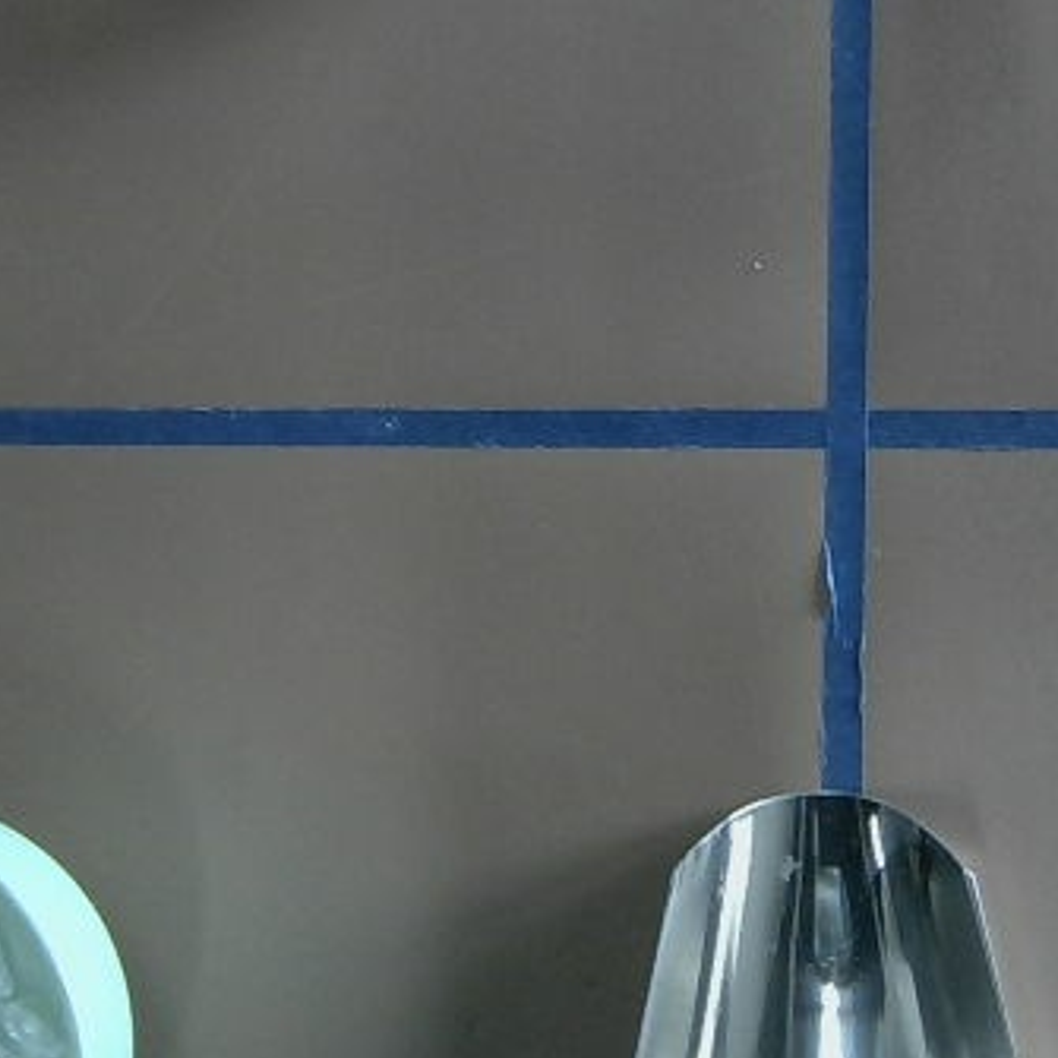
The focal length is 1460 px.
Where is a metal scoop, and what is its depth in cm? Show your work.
Location: (829, 1043)
Endpoints: (652, 988), (996, 988)
Span in the image = 996 − 652 = 344 px
Actual span ≈ 7.9 cm
Depth = focal length × actual span / span in the image = 1460 × 7.9 / 344 = 33.5 cm
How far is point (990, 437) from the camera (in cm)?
36.3
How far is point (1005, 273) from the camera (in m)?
0.365
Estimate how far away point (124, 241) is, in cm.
39.6
